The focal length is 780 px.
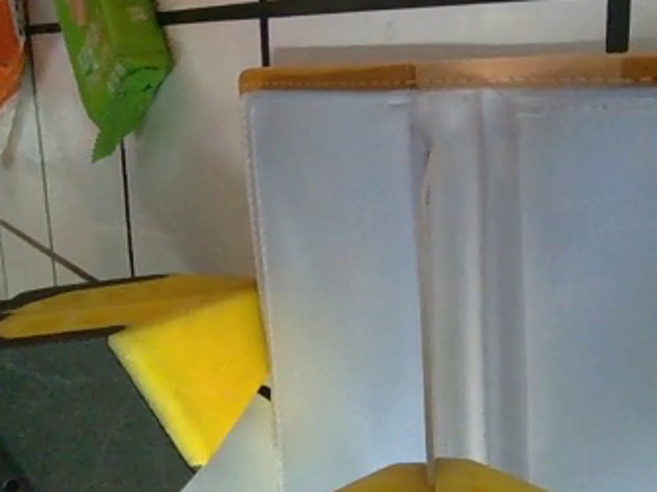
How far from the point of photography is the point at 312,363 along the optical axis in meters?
0.17

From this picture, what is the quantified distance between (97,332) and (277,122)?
5.8cm

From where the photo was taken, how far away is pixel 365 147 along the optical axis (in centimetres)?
14.1

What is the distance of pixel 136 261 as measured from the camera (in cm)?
28.2

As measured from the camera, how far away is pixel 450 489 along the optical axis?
8.1 centimetres

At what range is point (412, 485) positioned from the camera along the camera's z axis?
0.08m

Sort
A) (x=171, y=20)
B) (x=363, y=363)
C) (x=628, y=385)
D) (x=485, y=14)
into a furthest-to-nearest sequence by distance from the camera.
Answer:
(x=171, y=20) > (x=363, y=363) > (x=485, y=14) > (x=628, y=385)

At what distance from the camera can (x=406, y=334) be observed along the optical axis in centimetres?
14.3

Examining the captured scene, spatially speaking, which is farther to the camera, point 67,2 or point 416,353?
point 67,2

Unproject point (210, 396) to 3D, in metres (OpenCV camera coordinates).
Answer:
(-0.025, 0.033, 0.174)

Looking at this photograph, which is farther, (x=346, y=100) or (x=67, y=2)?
(x=67, y=2)

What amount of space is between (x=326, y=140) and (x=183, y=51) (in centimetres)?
9.1

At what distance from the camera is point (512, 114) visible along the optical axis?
0.11 meters

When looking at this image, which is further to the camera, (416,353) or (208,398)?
(208,398)

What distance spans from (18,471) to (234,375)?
0.05 meters

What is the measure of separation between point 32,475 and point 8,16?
206 millimetres

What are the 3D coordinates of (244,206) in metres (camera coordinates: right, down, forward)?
(-0.022, -0.010, 0.209)

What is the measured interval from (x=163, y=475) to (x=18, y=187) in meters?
0.27

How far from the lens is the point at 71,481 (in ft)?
0.56

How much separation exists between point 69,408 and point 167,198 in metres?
0.10

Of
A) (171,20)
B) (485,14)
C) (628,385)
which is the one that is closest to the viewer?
(628,385)

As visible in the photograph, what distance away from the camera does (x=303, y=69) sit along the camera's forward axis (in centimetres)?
16.9

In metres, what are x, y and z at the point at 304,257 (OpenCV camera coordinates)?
(-0.005, 0.002, 0.164)
